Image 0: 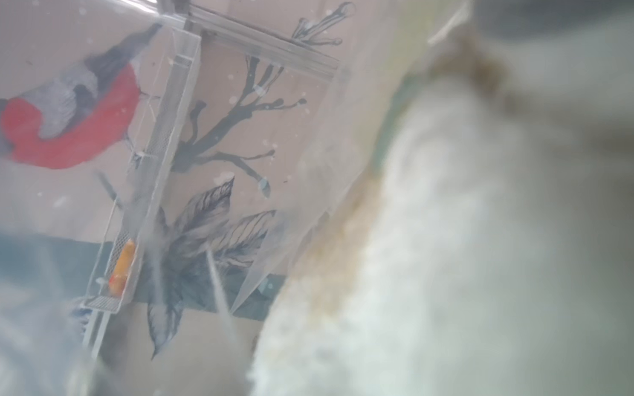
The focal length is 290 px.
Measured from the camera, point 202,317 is 0.523m away.
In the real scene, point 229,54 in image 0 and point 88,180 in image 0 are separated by 0.380m, point to point.
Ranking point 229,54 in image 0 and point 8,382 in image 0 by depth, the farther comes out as point 229,54 in image 0.
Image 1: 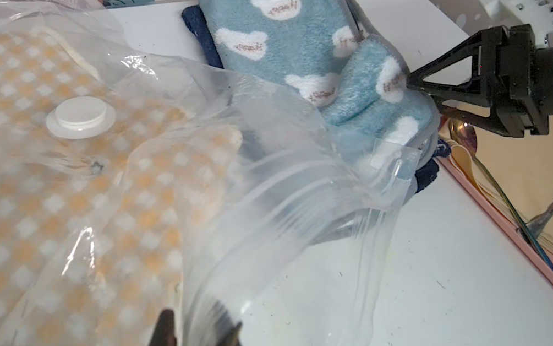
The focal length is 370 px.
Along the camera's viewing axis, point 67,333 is 0.229m out.
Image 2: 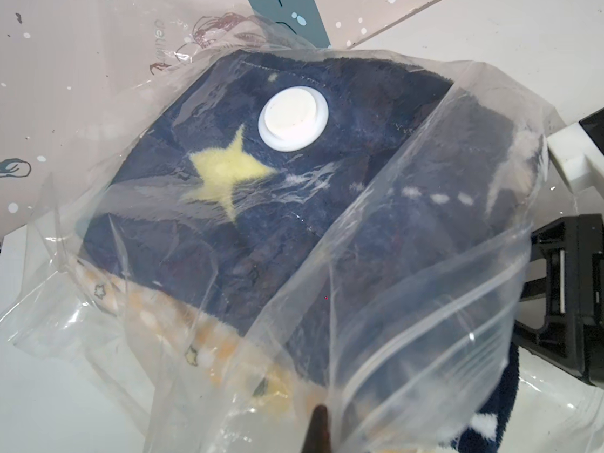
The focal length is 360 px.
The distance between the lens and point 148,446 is 0.346m.
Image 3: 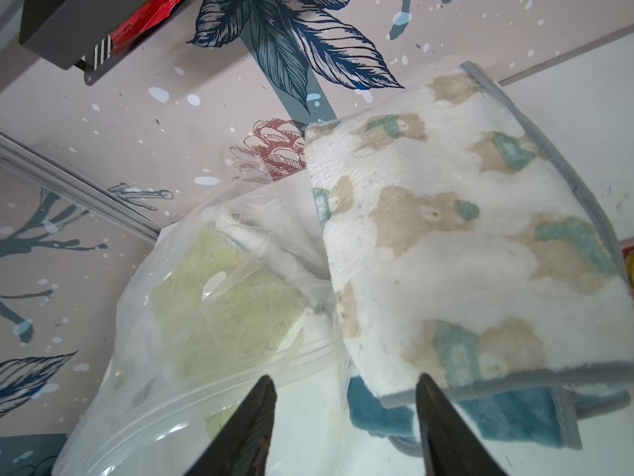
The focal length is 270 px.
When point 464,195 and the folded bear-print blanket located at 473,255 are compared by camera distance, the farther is point 464,195.
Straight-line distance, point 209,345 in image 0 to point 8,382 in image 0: 0.308m.
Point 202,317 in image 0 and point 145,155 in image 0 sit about 0.298m from each other.
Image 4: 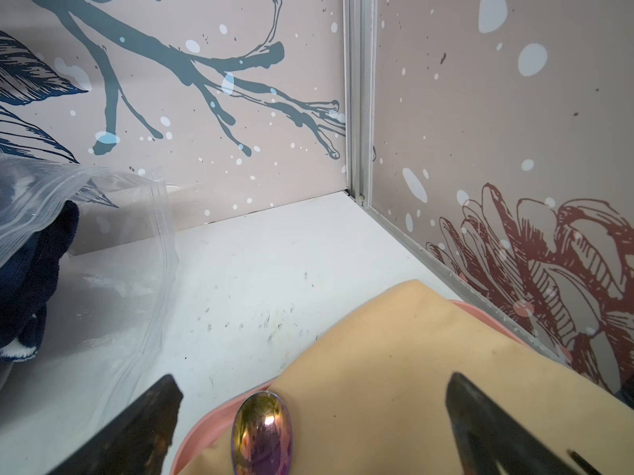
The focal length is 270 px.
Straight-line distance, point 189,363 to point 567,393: 0.290m.
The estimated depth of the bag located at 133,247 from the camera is 0.405m.
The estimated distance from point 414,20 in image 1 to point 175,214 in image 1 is 0.619m.
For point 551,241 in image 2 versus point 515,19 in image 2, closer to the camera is point 551,241 in image 2.
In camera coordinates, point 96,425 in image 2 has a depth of 0.379m.
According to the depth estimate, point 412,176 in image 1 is 0.427m from the camera.
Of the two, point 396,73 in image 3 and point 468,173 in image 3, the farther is point 396,73 in image 3.
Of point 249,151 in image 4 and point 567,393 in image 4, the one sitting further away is point 249,151 in image 4.
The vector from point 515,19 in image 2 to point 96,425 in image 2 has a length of 0.648m.
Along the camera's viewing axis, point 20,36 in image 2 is 0.461m out.
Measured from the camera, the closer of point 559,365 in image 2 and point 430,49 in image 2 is point 559,365 in image 2.
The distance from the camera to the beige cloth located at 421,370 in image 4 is 0.206m.
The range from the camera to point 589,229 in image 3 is 0.165m.
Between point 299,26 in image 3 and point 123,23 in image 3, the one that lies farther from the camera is point 299,26 in image 3.
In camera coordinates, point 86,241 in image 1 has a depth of 0.253m.
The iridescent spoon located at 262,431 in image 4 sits 0.173m from the camera.
